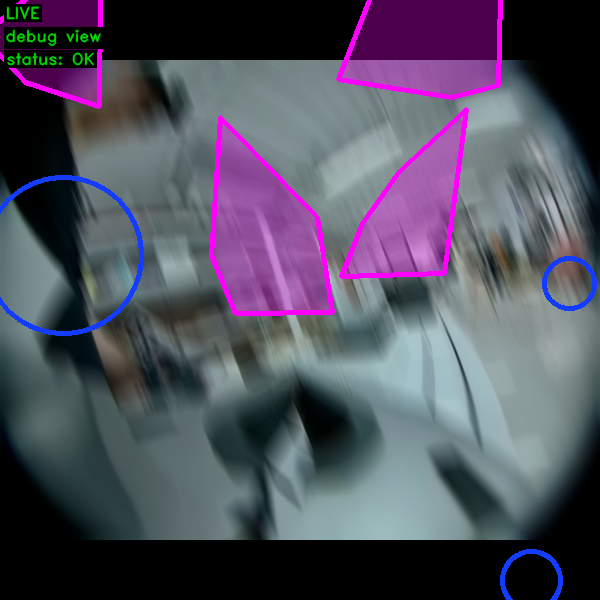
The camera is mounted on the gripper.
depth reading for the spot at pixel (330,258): 3905 millimetres
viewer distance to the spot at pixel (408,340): 402 millimetres
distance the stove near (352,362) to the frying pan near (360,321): 108 millimetres
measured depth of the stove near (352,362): 254 millimetres
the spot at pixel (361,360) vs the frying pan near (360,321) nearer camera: the spot at pixel (361,360)
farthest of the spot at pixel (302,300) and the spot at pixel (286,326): the spot at pixel (286,326)
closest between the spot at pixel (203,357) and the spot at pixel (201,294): the spot at pixel (203,357)
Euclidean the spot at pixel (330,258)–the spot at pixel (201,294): 3431 millimetres
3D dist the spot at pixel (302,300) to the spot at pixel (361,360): 1424 millimetres
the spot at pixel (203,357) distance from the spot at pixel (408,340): 569 millimetres
